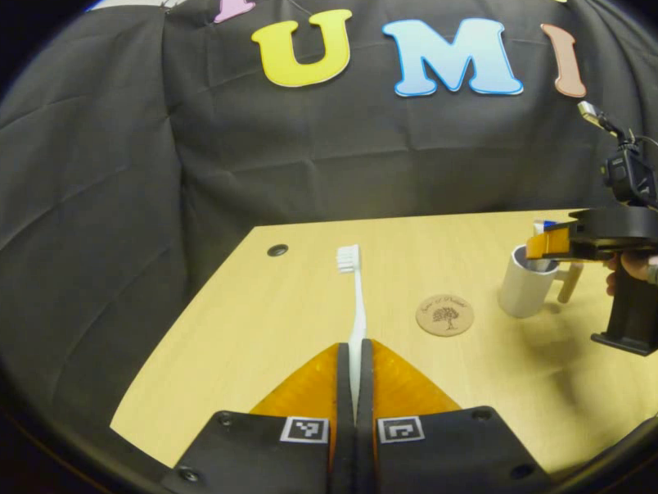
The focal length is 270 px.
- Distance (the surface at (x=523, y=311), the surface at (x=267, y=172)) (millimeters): 862
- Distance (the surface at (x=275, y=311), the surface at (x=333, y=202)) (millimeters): 482
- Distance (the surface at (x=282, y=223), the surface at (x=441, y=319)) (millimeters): 681
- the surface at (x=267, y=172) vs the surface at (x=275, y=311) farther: surface at (x=267, y=172)
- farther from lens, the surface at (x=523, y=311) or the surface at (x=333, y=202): surface at (x=333, y=202)
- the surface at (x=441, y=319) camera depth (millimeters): 406
